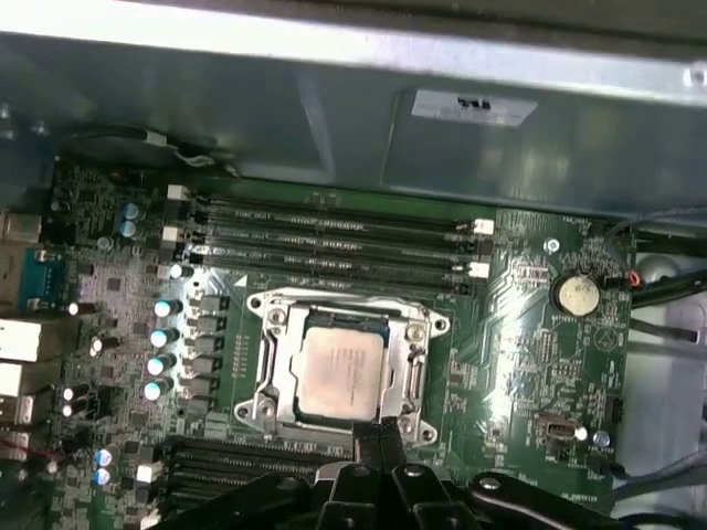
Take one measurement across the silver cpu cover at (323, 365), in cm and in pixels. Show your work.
Real size ≈ 8.3 cm
Edge pixels: (259, 358), (425, 378)
Size in pixels = sqrt((425 - 259)^2 + (378 - 358)^2) = 167 px
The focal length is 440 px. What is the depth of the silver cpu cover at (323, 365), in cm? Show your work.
Distance = focal length * real size / size in pixels = 440 * 8.3 / 167 = 21.9 cm
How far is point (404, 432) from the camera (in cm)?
21.5
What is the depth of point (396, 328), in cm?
21.6
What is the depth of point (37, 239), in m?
0.200
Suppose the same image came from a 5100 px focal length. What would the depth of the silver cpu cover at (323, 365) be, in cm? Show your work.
Distance = focal length * real size / size in pixels = 5100 * 8.3 / 167 = 253.5 cm
